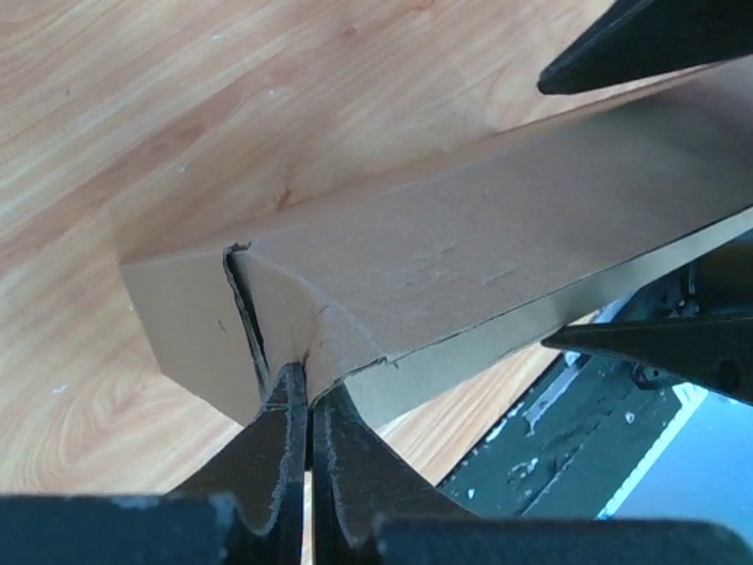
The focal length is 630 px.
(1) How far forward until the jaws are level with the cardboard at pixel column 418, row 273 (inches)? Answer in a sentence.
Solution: That'd be 0.8in.
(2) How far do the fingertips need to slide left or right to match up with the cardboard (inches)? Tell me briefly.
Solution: Roughly 1.0in right for the cardboard.
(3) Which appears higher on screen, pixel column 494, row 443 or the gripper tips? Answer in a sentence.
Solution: In the picture, the gripper tips appear higher than pixel column 494, row 443.
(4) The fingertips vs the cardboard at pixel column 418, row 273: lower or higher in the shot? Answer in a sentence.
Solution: The fingertips are lower in the shot.
